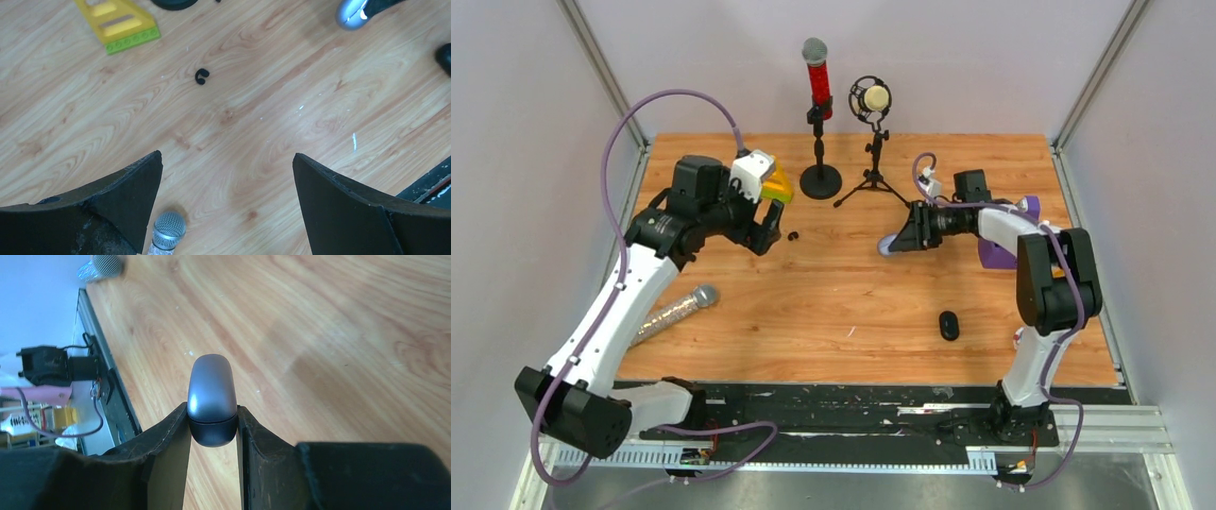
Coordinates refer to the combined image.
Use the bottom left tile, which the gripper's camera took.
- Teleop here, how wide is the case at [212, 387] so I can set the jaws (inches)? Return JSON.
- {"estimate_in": 1.0}
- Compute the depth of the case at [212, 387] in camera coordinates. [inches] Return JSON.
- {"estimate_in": 4.8}
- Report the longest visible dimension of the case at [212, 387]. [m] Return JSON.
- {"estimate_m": 0.055}
